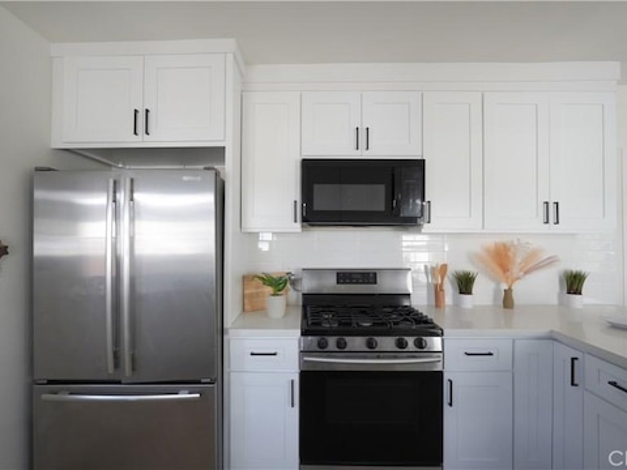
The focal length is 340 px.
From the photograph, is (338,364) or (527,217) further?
(527,217)

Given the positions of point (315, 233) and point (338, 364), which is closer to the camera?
point (338, 364)

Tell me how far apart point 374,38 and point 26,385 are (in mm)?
2654

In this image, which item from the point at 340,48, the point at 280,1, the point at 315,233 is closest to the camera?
the point at 280,1

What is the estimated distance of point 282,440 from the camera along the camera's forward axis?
5.90 ft

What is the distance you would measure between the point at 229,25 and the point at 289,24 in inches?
12.6

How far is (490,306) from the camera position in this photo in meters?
2.48

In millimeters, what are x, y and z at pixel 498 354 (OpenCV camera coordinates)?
(973, 633, 1838)

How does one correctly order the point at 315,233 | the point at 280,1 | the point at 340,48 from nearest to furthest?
the point at 280,1
the point at 340,48
the point at 315,233

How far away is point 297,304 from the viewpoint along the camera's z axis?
8.14ft

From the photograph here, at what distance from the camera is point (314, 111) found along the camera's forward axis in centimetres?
220

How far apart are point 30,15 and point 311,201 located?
1.74m

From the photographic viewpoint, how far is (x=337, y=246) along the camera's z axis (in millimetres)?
2497

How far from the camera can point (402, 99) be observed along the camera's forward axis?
220 cm

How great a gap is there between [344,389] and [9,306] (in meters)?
1.73

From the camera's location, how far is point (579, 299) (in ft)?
7.99

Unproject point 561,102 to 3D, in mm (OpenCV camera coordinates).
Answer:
(1576, -847, 2236)

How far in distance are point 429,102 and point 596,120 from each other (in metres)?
1.06

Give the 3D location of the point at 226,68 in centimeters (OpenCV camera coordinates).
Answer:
(-49, -94, 190)

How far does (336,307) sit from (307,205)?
2.46ft

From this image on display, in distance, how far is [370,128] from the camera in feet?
7.21

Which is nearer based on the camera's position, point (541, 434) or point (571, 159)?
point (541, 434)

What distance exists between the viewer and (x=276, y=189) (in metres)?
2.20
